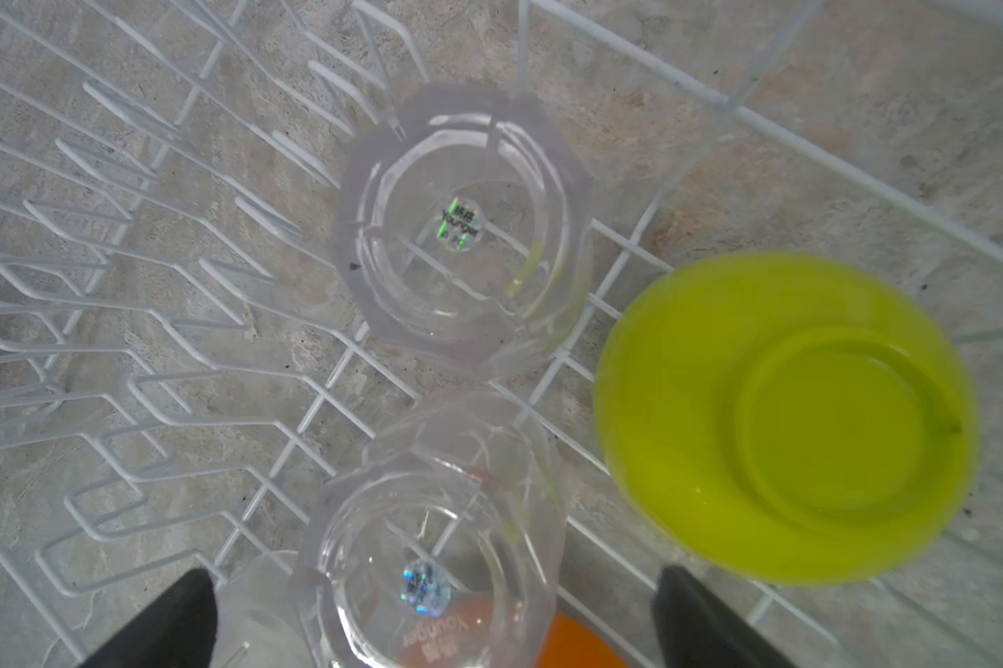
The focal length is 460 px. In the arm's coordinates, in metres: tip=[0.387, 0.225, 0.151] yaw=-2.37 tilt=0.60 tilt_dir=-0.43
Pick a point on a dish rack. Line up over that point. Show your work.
Dish rack: at (239, 122)
Spot straight below the gripper: (450, 555)
Error right in the image ≈ -0.142 m
Error up in the image ≈ 0.176 m
Image right, in the arm's axes = (cos(yaw), sin(yaw)) = (cos(-2.37), sin(-2.37)) = (-0.717, -0.697)
Image up, in the arm's axes = (-sin(yaw), cos(yaw)) = (0.697, -0.717)
Move = error right × image right + error up × image up = -0.142 × (-0.717, -0.697) + 0.176 × (0.697, -0.717) = (0.224, -0.027) m
Goal = tip + move = (0.387, 0.225) + (0.224, -0.027) = (0.611, 0.198) m
Distance to move = √(0.224² + (-0.027)²) = 0.226 m
Lined up before the move (within 0.02 m)? 0.226 ≥ 0.02, so no
